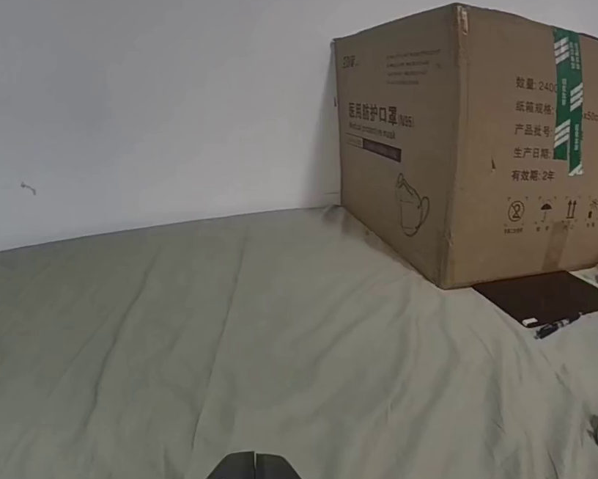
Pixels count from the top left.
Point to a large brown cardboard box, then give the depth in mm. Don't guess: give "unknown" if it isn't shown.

(483, 147), 667 millimeters

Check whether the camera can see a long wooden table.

nope

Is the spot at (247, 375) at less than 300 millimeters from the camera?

nope

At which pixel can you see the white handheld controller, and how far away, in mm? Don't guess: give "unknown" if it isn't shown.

unknown

